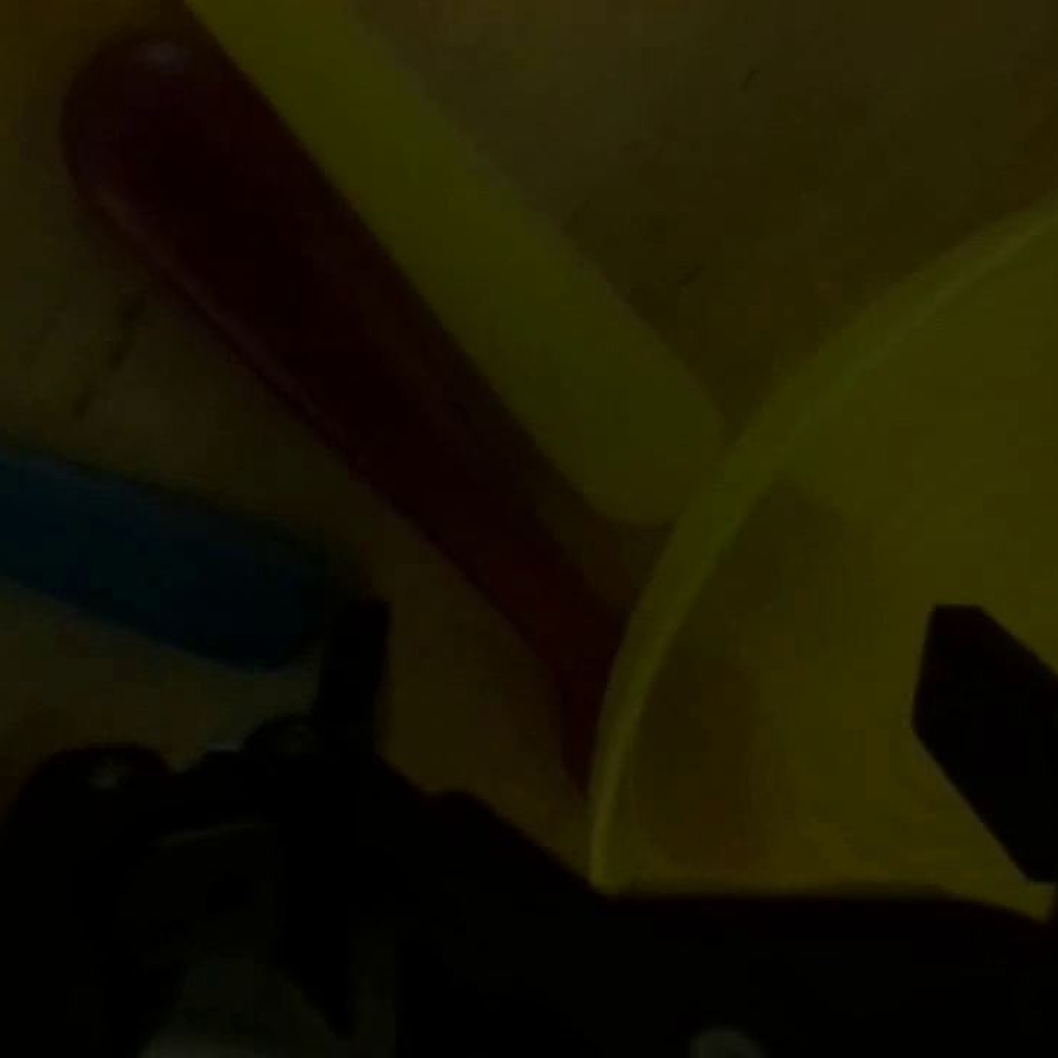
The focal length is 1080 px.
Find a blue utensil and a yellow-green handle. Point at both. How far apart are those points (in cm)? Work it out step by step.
Blue utensil: at (178, 570), depth: about 14.7 cm
Yellow-green handle: at (595, 387), depth: about 14.8 cm
Difference in the image plane: about 6.3 cm
Depth difference = 14.8 - 14.7 = 0.1 cm
Total distance = sqrt(difference in the image plane^2 + depth difference^2) = sqrt(6.3^2 + 0.1^2) = 6.3 cm
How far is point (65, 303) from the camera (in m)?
0.129
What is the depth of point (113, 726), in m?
0.161
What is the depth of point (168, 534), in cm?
14.4
